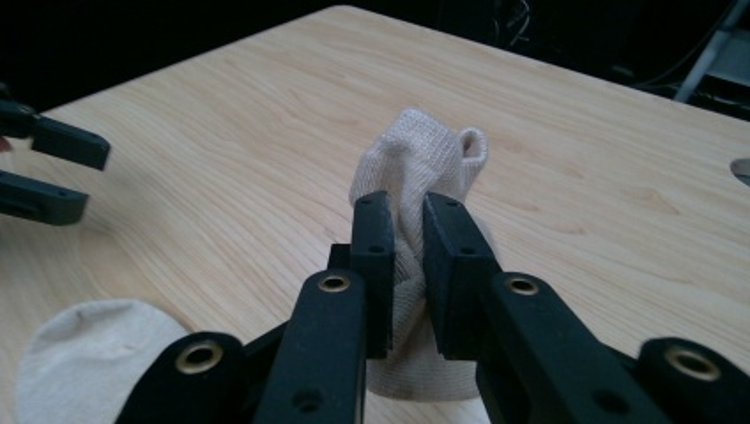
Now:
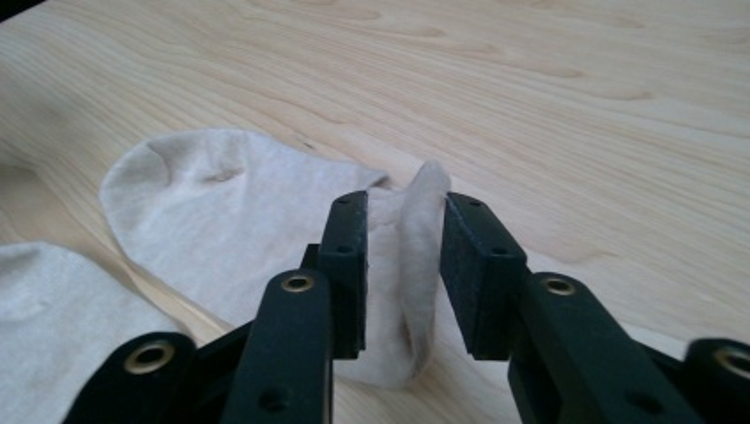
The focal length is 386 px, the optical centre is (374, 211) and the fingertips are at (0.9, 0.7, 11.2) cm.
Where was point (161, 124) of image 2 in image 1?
[218, 208]
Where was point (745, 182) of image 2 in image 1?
[640, 305]
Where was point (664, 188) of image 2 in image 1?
[587, 303]
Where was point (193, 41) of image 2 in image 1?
[244, 140]
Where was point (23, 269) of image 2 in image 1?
[114, 319]
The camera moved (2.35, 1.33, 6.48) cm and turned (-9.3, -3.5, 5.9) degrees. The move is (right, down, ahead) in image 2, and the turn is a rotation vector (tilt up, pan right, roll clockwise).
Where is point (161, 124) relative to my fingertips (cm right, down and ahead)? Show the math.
Same point in image 1: (218, 208)
Lens distortion: small
Corrected for the turn = (218, 208) rotated by (9.3, 3.5, -5.9) degrees = (241, 160)
Disparity in x = 241 - 161 = 80 px
Pixels from centre = 241 - 374 = -133 px
Depth = (focal length * move right - pixels from centre * move ahead) / disparity = (386 * 2.35 - (-133) * 6.48) / 80 = (907.1 - (-861.84)) / 80 = 1768.94 / 80 = 22.1 cm
Right of the camera = (x - centre x) * depth / focal length = (161 - 374) * 22.1 / 386 = -12.2 cm
Down from the camera = (y - centre y) * depth / focal length = (124 - 211) * 22.1 / 386 = -5.0 cm
Offset = (right, down, depth) - fingertips = (-12.2, -5.0, 22.1) - (0.9, 0.7, 11.2) = (-13.1, -5.7, 10.9) cm
Between the fingers? no
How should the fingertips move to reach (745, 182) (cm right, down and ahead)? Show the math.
Same point in image 1: (640, 305)
Lens distortion: small
Corrected for the turn = (640, 305) rotated by (9.3, 3.5, -5.9) degrees = (676, 214)
Disparity in x = 676 - 745 = -69 px
Pixels from centre = 676 - 374 = 302 px
Depth = (focal length * move right - pixels from centre * move ahead) / disparity = (386 * 2.35 - 302 * 6.48) / (-69) = (907.1 - 1956.96) / (-69) = -1049.86 / (-69) = 15.2 cm
Right of the camera ≈ 14.8 cm
Down from the camera ≈ -1.1 cm
Offset = (right, down, depth) - fingertips = (14.8, -1.1, 15.2) - (0.9, 0.7, 11.2) = (13.9, -1.8, 4.0) cm
Between the fingers? no
